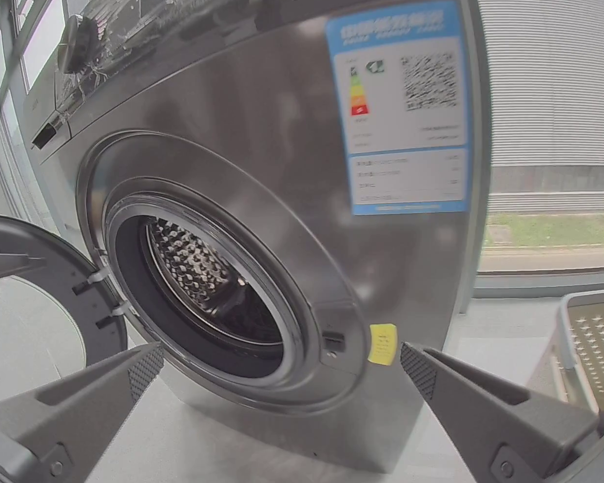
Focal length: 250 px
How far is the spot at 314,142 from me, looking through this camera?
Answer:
Approx. 13.7 centimeters.
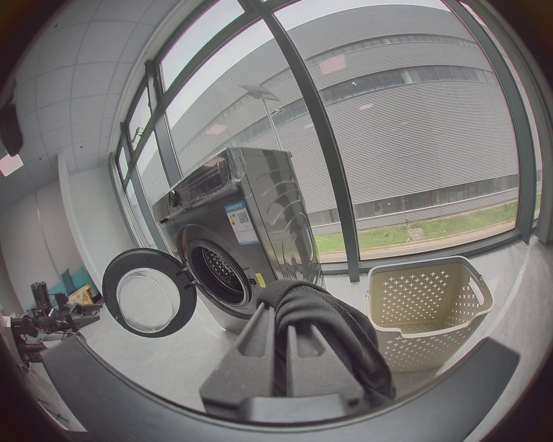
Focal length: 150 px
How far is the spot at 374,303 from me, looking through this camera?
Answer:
Approx. 48.8 centimeters.
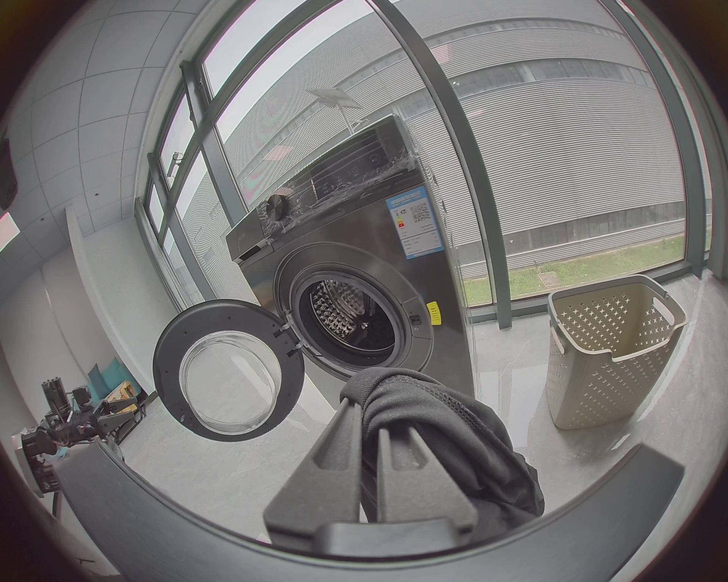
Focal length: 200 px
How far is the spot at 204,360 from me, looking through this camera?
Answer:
Approx. 42.9 centimeters.
